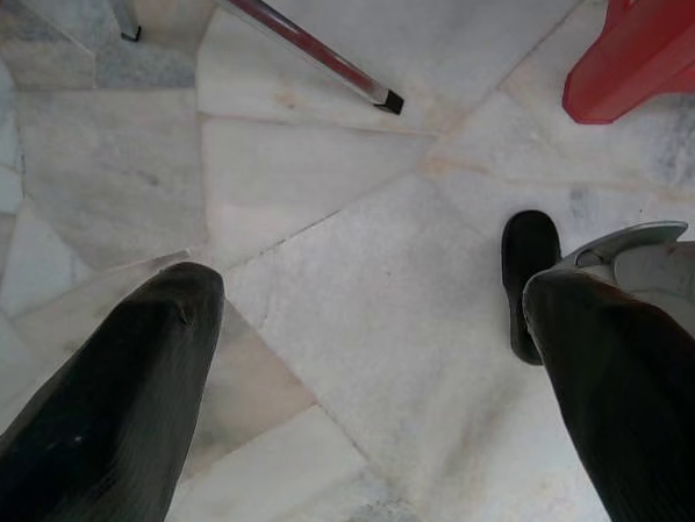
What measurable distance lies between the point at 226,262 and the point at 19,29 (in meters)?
0.512

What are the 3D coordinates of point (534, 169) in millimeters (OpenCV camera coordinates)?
(244, -120, 615)

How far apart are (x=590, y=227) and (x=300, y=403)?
1.510 feet

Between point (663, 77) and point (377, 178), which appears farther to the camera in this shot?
point (377, 178)

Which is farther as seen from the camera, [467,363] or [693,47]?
[467,363]

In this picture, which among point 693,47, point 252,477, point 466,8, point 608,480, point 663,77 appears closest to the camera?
point 608,480

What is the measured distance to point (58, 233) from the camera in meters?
0.745

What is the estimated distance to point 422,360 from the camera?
0.647m

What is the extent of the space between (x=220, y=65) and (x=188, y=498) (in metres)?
0.647

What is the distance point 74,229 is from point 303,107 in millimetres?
411

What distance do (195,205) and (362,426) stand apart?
1.309ft

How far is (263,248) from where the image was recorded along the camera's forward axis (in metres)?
0.680

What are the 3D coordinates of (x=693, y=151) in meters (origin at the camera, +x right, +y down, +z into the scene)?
(0.429, -0.136, 0.583)

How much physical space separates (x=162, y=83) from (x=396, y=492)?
684 mm

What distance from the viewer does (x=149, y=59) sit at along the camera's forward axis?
70.5 centimetres

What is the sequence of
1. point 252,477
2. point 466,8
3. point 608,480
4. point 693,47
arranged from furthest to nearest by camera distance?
point 252,477, point 466,8, point 693,47, point 608,480

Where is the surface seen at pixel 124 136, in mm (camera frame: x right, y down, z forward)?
(-340, -190, 717)

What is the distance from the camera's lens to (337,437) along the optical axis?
0.670 metres

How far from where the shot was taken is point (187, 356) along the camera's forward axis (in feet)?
0.255

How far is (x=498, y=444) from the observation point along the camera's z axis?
0.634 m

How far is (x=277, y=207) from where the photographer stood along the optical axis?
674mm

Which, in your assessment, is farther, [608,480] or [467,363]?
[467,363]

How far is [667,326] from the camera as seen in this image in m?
0.069
